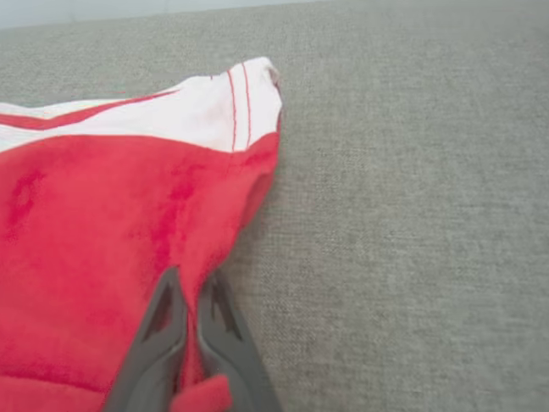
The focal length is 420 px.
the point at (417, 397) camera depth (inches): 4.4
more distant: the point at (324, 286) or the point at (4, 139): point at (4, 139)
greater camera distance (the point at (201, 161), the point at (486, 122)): point at (486, 122)
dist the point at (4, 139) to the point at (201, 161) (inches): 3.6
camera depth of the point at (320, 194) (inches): 6.4
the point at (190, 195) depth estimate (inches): 5.6
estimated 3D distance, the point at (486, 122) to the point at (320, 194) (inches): 3.0
